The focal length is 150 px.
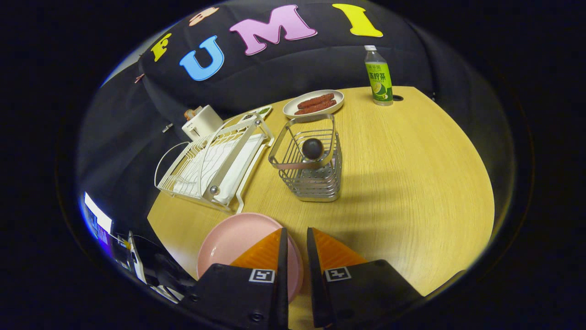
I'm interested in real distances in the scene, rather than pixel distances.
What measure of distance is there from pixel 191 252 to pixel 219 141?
0.492 m

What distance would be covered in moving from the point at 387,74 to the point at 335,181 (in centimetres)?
34.9

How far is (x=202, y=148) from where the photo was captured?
0.563 metres

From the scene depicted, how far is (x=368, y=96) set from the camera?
38.5 centimetres

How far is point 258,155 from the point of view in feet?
1.064

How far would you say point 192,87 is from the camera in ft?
1.871

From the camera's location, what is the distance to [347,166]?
9.61 inches

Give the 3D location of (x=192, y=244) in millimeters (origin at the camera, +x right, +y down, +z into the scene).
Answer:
(-235, 188, 236)

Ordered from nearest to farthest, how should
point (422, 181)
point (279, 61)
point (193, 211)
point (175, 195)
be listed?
point (422, 181)
point (193, 211)
point (175, 195)
point (279, 61)

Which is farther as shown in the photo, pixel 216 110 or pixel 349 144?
pixel 216 110

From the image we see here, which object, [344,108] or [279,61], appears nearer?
[344,108]

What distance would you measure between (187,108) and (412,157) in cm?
114.5

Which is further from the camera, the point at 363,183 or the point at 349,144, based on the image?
the point at 349,144

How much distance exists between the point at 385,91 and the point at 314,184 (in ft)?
1.135

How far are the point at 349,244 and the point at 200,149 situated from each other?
2.206 feet

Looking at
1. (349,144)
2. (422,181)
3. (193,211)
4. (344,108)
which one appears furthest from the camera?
(344,108)

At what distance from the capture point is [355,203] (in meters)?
0.195

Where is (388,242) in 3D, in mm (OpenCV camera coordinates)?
(113, 100, 139)

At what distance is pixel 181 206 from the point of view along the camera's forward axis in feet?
1.146

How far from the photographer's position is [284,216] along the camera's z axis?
8.73 inches

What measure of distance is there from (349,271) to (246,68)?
784mm

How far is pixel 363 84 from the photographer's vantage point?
50.3cm

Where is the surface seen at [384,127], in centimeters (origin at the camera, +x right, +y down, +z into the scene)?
(19.0, -11.0, 27.4)
